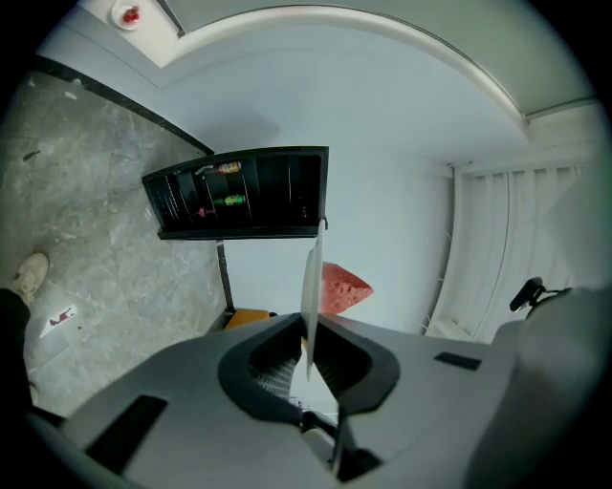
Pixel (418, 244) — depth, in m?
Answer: ~1.31 m
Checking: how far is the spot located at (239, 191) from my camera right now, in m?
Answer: ~0.80 m
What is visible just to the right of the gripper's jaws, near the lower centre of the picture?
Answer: It is a reddish, roughly triangular object with a mottled surface, although its exact identity is unclear.
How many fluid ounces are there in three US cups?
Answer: Three US cups contain 24 US fluid ounces.
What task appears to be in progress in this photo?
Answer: The gripper appears to be handling a thin, pale, flat object held between its jaws.
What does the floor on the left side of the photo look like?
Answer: Grey with a marble-like pattern
